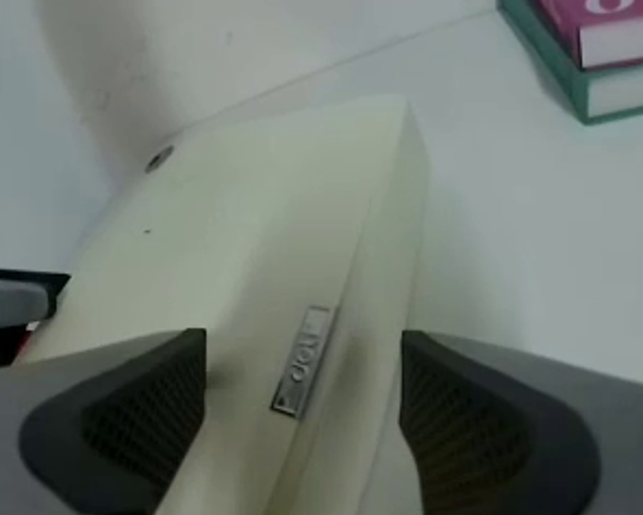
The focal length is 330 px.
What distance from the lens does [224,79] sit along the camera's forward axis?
0.458 metres

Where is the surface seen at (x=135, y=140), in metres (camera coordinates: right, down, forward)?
(-0.414, -0.243, 0.626)

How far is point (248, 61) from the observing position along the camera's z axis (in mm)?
425

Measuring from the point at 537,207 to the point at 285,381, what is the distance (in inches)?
6.48

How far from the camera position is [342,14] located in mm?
342

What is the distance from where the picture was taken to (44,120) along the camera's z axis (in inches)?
24.72

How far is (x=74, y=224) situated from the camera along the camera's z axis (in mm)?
765

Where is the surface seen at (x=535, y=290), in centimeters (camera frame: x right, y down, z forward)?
(10.7, 2.1, 15.6)

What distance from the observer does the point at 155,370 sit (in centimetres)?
7.2

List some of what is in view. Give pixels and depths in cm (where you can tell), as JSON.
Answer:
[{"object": "small metal plate", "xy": [300, 366], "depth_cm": 10.5}, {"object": "folder", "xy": [248, 240]}]

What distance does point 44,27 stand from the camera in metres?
0.402

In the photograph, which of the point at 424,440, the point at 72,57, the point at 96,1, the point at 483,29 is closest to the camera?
the point at 424,440

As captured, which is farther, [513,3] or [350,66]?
[350,66]

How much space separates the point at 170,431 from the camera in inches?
3.24

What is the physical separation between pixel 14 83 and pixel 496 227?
102.0 cm

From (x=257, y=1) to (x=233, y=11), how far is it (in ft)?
0.138

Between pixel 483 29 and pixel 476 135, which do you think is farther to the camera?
pixel 483 29

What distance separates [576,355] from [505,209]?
0.089 meters
